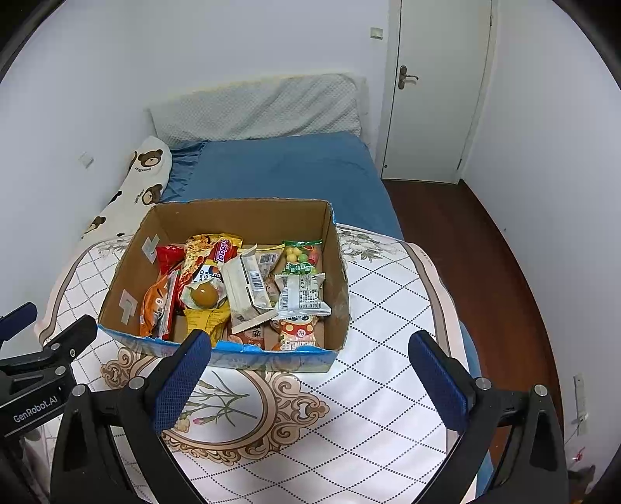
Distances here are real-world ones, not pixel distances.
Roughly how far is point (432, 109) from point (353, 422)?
6.390ft

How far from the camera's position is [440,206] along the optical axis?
169.7 centimetres

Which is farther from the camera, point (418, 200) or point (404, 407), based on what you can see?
point (418, 200)

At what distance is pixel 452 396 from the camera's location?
6.3 centimetres

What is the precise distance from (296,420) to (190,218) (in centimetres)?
37.4

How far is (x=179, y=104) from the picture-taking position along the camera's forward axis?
1181 mm

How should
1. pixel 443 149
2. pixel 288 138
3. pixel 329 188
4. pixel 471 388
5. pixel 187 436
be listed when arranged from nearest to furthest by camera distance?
pixel 471 388
pixel 187 436
pixel 329 188
pixel 288 138
pixel 443 149

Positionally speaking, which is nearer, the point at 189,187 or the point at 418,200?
the point at 189,187

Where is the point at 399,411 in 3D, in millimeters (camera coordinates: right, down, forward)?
(132, 218, 281)

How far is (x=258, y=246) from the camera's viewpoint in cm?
44.3

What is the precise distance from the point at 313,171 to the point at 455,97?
1.35 m

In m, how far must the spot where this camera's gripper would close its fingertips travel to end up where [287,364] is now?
0.17

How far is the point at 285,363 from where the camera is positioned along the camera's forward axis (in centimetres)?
26.6

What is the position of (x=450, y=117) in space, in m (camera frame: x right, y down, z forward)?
(1.121, -1.131, 1.388)

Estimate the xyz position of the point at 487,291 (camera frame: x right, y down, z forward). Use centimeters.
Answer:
(115.3, 19.7, 121.9)

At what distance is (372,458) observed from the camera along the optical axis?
24.4 centimetres

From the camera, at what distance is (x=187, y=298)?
0.33 meters

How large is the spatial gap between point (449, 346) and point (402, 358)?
0.09 m

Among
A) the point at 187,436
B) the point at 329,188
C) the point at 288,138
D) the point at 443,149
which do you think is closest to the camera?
the point at 187,436

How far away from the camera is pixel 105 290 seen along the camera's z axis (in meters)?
0.34

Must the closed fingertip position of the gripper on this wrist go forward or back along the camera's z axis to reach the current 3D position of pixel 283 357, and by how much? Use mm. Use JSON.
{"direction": "forward", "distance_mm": 113}

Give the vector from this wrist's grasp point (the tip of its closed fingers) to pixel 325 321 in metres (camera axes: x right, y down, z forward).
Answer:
(0.024, 0.053, 0.221)

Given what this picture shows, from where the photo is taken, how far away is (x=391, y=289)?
391 mm

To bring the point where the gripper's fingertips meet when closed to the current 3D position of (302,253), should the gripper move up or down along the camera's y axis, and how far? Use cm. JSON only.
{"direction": "up", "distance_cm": 4.9}

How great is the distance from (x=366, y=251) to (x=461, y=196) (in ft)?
6.36

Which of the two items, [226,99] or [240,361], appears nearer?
[240,361]

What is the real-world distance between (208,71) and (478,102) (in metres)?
2.00
